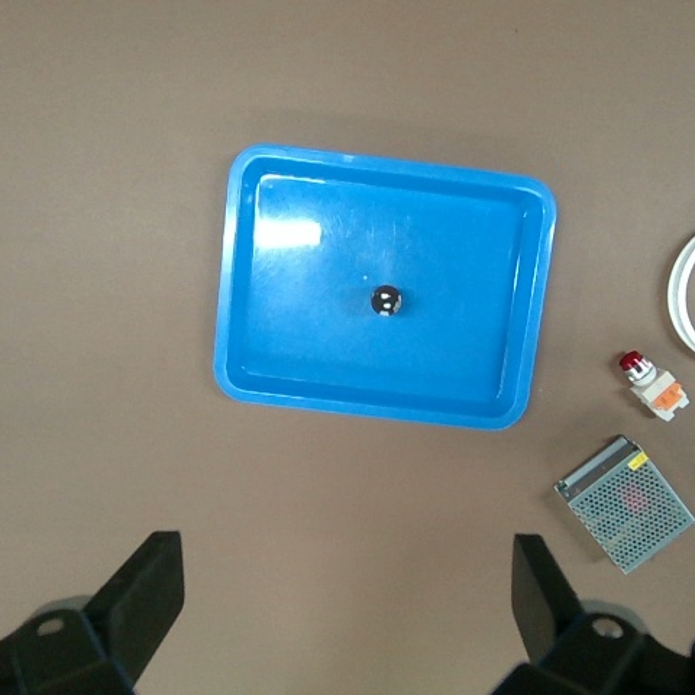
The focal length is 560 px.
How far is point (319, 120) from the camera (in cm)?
58.4
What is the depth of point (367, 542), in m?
0.65
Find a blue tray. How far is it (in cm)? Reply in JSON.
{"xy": [325, 228], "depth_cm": 59.7}
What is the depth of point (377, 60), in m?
0.58
